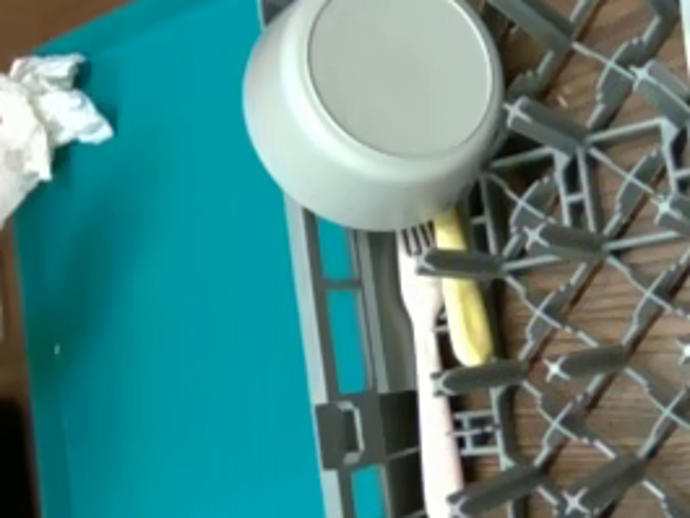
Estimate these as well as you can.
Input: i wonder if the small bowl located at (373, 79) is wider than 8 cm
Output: yep
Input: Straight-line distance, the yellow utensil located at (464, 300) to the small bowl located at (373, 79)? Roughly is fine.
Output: approx 12 cm
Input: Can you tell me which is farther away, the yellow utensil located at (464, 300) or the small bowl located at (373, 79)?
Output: The yellow utensil, it's more distant.
